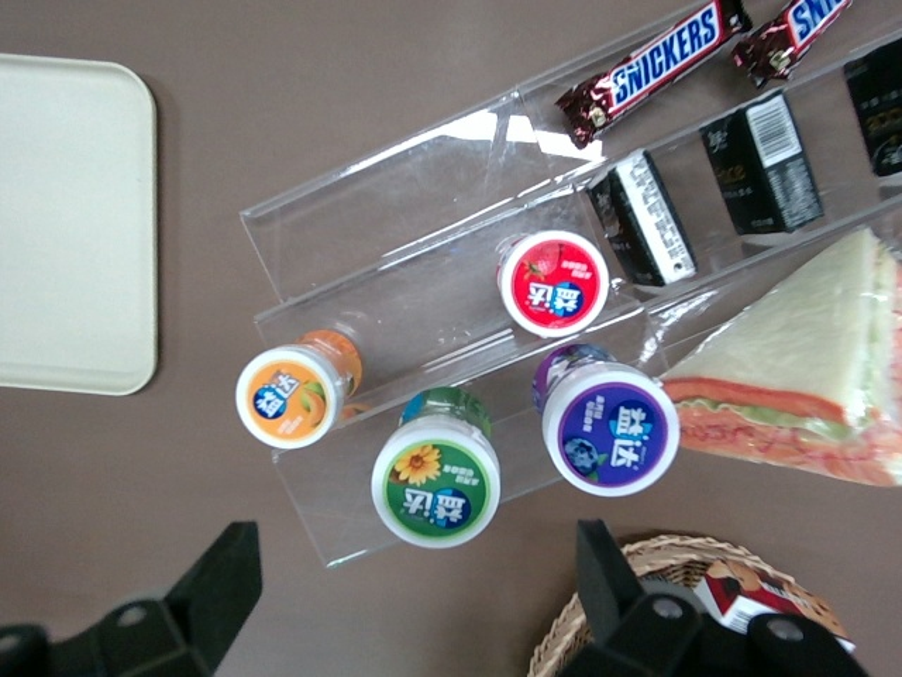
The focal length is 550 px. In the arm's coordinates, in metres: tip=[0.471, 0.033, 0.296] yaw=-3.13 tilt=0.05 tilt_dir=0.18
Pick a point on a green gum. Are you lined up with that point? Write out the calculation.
Green gum: at (436, 485)
Spot straight below the gripper: (442, 443)
Gap right in the image ≈ -0.003 m
Gap up in the image ≈ -0.019 m
Image right, in the arm's axes = (cos(yaw), sin(yaw)) = (cos(-3.13), sin(-3.13)) = (-1.000, -0.012)
Image up, in the arm's axes = (-sin(yaw), cos(yaw)) = (0.012, -1.000)
Move = gap right × image right + gap up × image up = -0.003 × (-1.000, -0.012) + (-0.019) × (0.012, -1.000) = (0.003, 0.019) m
Target = tip + move = (0.471, 0.033) + (0.003, 0.019) = (0.474, 0.052) m
Length of the move = √(0.003² + 0.019²) = 0.019 m
Lined up (within 0.02 m)? 0.019 < 0.02, so yes
